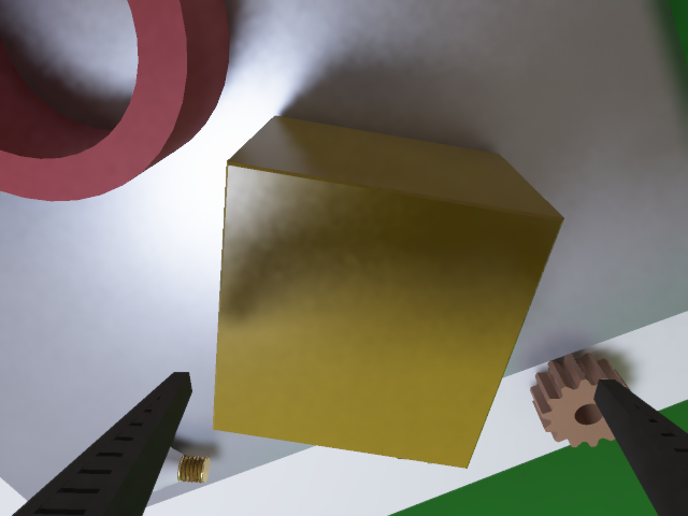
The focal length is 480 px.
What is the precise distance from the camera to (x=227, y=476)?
0.951 ft

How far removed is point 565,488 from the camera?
609mm

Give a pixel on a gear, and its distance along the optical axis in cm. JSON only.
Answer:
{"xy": [571, 393], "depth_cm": 22.6}

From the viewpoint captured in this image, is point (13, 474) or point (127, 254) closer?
point (127, 254)

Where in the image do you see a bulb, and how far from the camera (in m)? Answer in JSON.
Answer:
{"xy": [182, 470], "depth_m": 0.265}

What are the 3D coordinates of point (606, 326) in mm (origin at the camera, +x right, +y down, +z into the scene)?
(127, 33, 232)

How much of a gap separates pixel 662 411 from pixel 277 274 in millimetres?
667

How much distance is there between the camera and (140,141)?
6.08 inches

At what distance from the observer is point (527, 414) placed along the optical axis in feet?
0.86

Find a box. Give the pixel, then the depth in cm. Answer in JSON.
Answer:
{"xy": [372, 289], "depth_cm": 14.3}

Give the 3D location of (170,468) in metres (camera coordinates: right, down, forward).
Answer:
(-0.095, 0.115, 0.262)

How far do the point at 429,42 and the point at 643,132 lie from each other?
0.306 ft

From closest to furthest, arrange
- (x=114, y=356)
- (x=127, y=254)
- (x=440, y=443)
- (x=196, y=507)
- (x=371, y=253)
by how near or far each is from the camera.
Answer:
(x=371, y=253) → (x=440, y=443) → (x=127, y=254) → (x=114, y=356) → (x=196, y=507)

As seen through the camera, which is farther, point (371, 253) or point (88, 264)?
point (88, 264)

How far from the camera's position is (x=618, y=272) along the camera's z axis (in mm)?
219

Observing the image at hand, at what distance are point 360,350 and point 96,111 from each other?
14.8 centimetres

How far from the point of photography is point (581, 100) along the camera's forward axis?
0.19 meters

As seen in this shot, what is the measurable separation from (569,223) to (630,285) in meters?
0.04

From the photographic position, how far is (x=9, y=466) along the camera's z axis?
295 millimetres

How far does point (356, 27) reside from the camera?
0.18 meters
